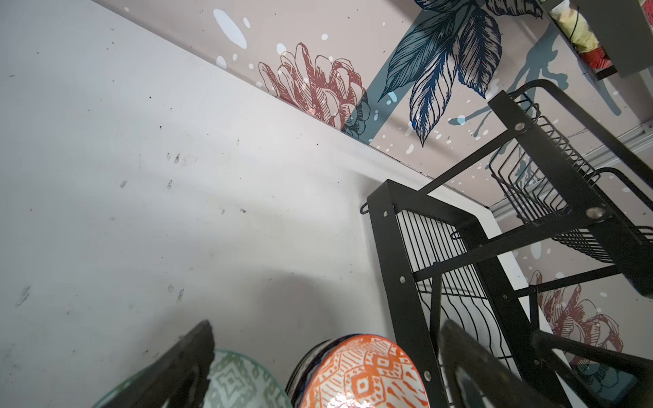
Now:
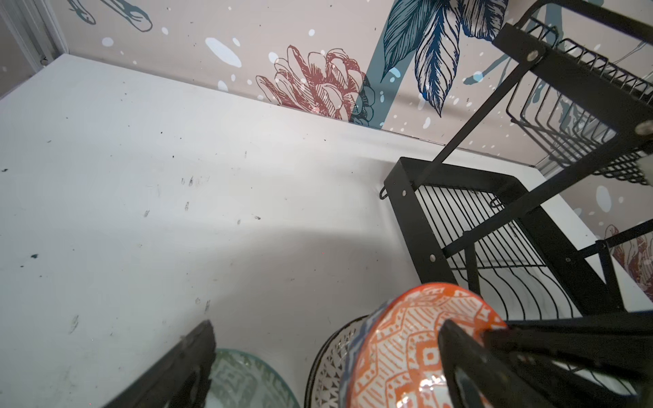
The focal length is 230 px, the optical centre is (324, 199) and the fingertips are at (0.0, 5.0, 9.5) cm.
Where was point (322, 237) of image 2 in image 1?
[303, 241]
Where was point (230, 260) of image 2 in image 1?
[210, 250]
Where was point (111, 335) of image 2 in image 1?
[68, 313]
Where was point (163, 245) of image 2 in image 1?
[138, 223]
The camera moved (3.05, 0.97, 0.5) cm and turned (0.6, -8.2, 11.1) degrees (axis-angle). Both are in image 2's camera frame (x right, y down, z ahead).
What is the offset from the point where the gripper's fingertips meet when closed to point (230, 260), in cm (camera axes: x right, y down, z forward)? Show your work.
Same point in image 1: (210, 250)
Lens distortion: small
With the camera's turn undone = (210, 250) rotated by (-0.6, 8.2, -11.1) degrees = (259, 267)
Parallax in x = 259 - 230 = 29 px
Pixels from centre = 259 - 324 = -65 px
Depth = (focal length * move right - pixels from centre * move ahead) / parallax = (230 * 3.05 - (-65) * 0.5) / 29 = (701.5 - (-32.5)) / 29 = 734 / 29 = 25.3 cm
Right of the camera ~ -10.4 cm
Down from the camera ~ 6.3 cm
From the fingertips = (right, down, depth) - fingertips = (-10.4, 6.3, 25.3) - (0.0, 5.0, 9.5) = (-10.4, 1.3, 15.8) cm
Would the fingertips close on that exact spot? no
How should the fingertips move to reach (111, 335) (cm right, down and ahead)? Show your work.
Same point in image 1: (68, 313)
Lens distortion: small
With the camera's turn undone = (68, 313) rotated by (-0.6, 8.2, -11.1) degrees = (153, 340)
Parallax in x = 153 - 111 = 42 px
Pixels from centre = 153 - 324 = -171 px
Depth = (focal length * move right - pixels from centre * move ahead) / parallax = (230 * 3.05 - (-171) * 0.5) / 42 = (701.5 - (-85.5)) / 42 = 787 / 42 = 18.7 cm
Right of the camera ~ -17.5 cm
Down from the camera ~ 10.4 cm
From the fingertips = (right, down, depth) - fingertips = (-17.5, 10.4, 18.7) - (0.0, 5.0, 9.5) = (-17.5, 5.4, 9.2) cm
Would the fingertips close on that exact spot? no
